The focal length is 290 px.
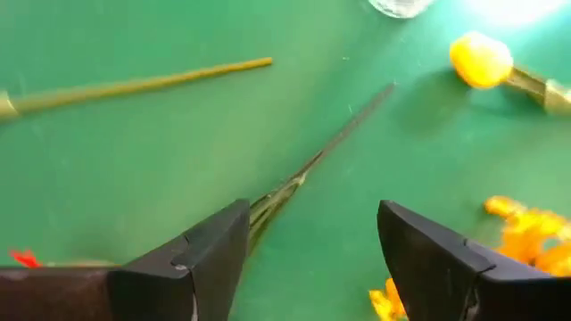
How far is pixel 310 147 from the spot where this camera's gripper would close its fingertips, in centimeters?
11.9

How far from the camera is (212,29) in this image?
22.7 cm

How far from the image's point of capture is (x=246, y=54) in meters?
0.228

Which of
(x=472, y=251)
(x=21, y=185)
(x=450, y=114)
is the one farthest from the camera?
(x=450, y=114)

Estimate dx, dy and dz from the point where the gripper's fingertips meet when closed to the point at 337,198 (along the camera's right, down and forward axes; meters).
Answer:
(0.028, 0.007, 0.111)

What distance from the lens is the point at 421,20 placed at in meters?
0.249

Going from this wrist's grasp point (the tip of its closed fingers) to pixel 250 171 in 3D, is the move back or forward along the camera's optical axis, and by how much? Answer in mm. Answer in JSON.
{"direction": "forward", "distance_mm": 107}

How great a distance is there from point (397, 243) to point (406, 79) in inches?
7.45

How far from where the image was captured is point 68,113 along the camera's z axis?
0.207 metres

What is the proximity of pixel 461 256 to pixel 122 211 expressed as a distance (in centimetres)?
20.8

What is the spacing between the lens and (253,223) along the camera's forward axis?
0.211m

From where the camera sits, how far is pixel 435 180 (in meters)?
0.231

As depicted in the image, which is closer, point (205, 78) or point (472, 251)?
point (472, 251)

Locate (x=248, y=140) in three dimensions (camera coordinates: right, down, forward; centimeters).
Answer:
(-3.0, -1.8, 21.9)

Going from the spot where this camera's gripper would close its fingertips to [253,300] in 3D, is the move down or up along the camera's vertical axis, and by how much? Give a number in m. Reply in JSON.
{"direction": "down", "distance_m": 0.078}

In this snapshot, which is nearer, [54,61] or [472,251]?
[472,251]

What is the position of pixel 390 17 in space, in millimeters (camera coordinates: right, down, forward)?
(88, -126, 246)

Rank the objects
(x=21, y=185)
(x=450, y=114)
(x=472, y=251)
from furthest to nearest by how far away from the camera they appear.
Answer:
(x=450, y=114) → (x=21, y=185) → (x=472, y=251)

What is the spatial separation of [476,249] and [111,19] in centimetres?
27.0

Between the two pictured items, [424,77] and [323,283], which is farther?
[424,77]

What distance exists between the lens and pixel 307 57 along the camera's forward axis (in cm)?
23.3

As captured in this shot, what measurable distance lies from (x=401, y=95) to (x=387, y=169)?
64mm

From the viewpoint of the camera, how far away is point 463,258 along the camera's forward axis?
0.064 meters

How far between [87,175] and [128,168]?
0.090 ft

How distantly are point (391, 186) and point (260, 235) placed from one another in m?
0.108

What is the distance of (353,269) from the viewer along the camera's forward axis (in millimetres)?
215

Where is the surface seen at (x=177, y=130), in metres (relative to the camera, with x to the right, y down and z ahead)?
(-0.082, -0.025, 0.214)
